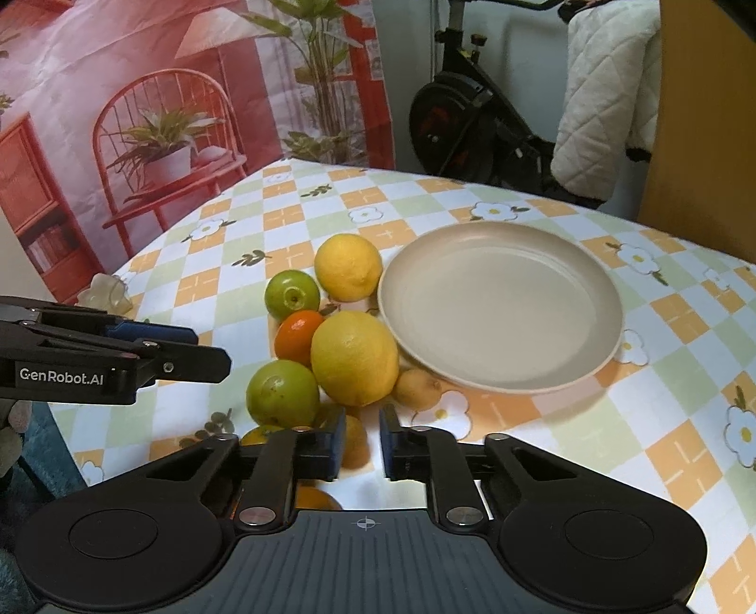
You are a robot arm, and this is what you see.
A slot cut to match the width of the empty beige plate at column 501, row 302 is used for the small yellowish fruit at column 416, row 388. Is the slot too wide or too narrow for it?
too wide

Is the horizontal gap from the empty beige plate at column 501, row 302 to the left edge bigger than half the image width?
yes

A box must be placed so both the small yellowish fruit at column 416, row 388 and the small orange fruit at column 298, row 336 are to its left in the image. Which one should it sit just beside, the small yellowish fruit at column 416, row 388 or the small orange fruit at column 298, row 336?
the small yellowish fruit

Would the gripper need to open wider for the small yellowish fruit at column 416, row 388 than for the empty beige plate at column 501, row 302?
no

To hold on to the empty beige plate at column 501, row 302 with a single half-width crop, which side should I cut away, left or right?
left

